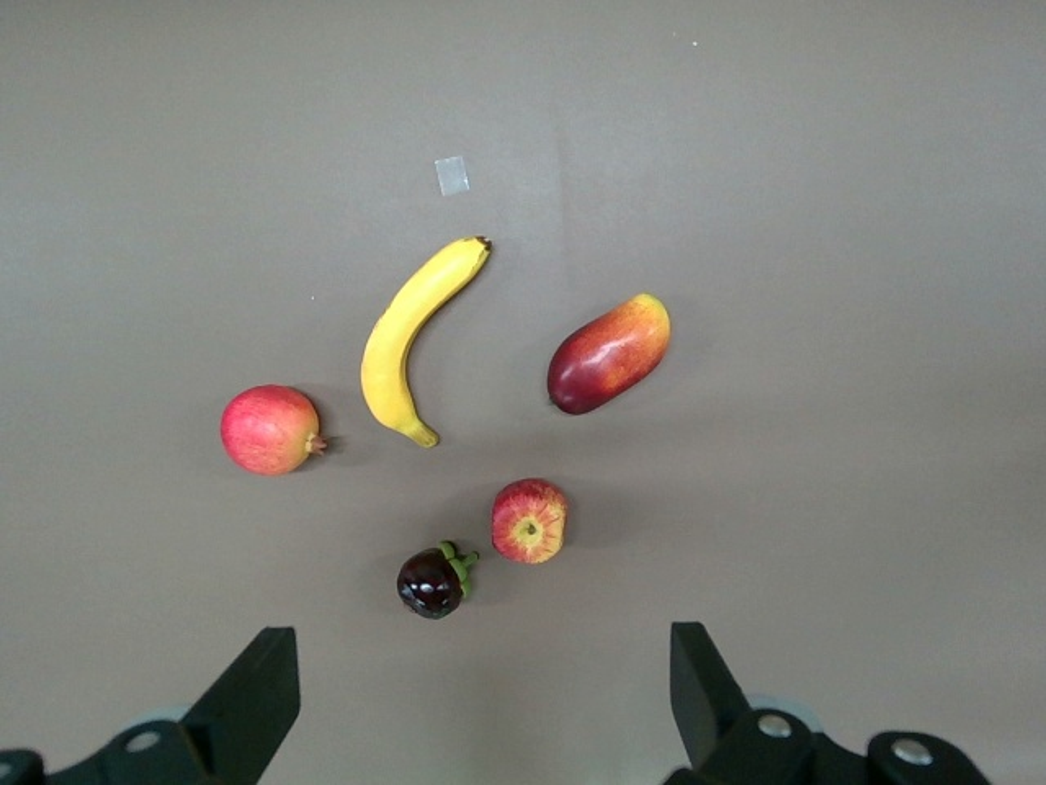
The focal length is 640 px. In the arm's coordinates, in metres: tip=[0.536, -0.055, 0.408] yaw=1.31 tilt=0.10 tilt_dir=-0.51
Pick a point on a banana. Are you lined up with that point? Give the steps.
Banana: pixel (460, 260)
Going straight down, the gripper lands at: (528, 384)
Offset right in the image: about -0.054 m
Offset up in the image: about 0.109 m
Image right, in the arm's axes = (cos(yaw), sin(yaw)) = (cos(1.31), sin(1.31)) = (0.258, 0.966)
Image up, in the arm's axes = (-sin(yaw), cos(yaw)) = (-0.966, 0.258)
Move = offset right * image right + offset up * image up = -0.054 * (0.258, 0.966) + 0.109 * (-0.966, 0.258) = (-0.119, -0.024) m
Goal = tip + move = (0.536, -0.055) + (-0.119, -0.024) = (0.417, -0.079) m
Distance to move = sqrt((-0.119)^2 + (-0.024)^2) = 0.121 m
Lined up (within 0.02 m)? 0.121 >= 0.02, so no
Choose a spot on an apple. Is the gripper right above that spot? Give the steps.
Apple: pixel (528, 515)
Going straight down, the gripper lands at: (528, 384)
Offset right in the image: about 0.000 m
Offset up in the image: about -0.100 m
Image right, in the arm's axes = (cos(yaw), sin(yaw)) = (cos(1.31), sin(1.31)) = (0.258, 0.966)
Image up, in the arm's axes = (-sin(yaw), cos(yaw)) = (-0.966, 0.258)
Move = offset right * image right + offset up * image up = 0.000 * (0.258, 0.966) + (-0.100) * (-0.966, 0.258) = (0.097, -0.026) m
Goal = tip + move = (0.536, -0.055) + (0.097, -0.026) = (0.633, -0.081) m
Distance to move = sqrt(0.097^2 + (-0.026)^2) = 0.100 m
Lined up (within 0.02 m)? 0.100 >= 0.02, so no
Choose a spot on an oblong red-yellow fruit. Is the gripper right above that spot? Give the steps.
Oblong red-yellow fruit: pixel (612, 352)
Going straight down, the gripper lands at: (528, 384)
Offset right in the image: about 0.069 m
Offset up in the image: about 0.034 m
Image right, in the arm's axes = (cos(yaw), sin(yaw)) = (cos(1.31), sin(1.31)) = (0.258, 0.966)
Image up, in the arm's axes = (-sin(yaw), cos(yaw)) = (-0.966, 0.258)
Move = offset right * image right + offset up * image up = 0.069 * (0.258, 0.966) + 0.034 * (-0.966, 0.258) = (-0.015, 0.075) m
Goal = tip + move = (0.536, -0.055) + (-0.015, 0.075) = (0.521, 0.020) m
Distance to move = sqrt((-0.015)^2 + 0.075^2) = 0.076 m
Lined up (within 0.02 m)? 0.076 >= 0.02, so no
